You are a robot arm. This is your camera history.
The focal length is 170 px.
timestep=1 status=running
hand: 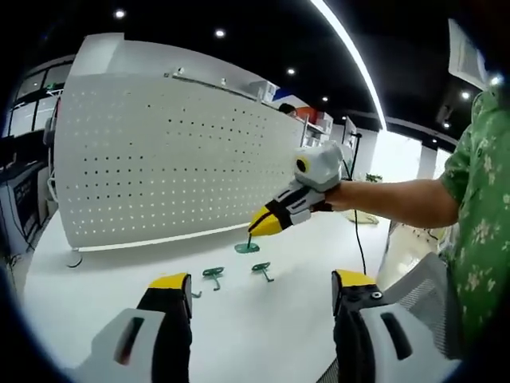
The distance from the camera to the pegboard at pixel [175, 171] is 33 cm.
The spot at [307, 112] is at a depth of 434 cm.
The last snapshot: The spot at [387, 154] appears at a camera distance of 418 cm.
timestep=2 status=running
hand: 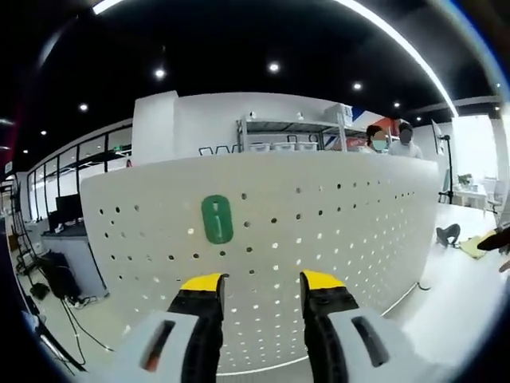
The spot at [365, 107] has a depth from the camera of 308 cm.
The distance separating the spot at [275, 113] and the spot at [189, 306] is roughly 296 cm.
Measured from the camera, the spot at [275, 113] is 263 cm away.
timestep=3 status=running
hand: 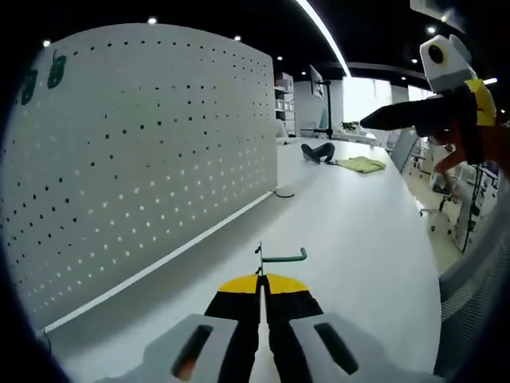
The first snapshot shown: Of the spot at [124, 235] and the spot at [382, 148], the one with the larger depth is the spot at [382, 148].
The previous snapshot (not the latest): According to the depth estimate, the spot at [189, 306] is 6 cm from the camera.
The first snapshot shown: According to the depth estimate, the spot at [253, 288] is 29 cm from the camera.
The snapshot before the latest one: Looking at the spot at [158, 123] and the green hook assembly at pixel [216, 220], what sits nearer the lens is the green hook assembly at pixel [216, 220].
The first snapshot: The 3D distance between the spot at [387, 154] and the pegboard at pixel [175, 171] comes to 590 cm.
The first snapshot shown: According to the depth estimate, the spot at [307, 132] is 433 cm from the camera.
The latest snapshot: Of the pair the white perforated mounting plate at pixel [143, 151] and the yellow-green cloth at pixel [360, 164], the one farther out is the yellow-green cloth.
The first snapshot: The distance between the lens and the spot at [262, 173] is 51 cm.
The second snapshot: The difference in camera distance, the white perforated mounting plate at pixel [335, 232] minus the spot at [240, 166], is 3 cm.
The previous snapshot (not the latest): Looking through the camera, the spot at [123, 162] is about 247 cm away.
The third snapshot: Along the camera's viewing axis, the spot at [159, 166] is 20 cm out.
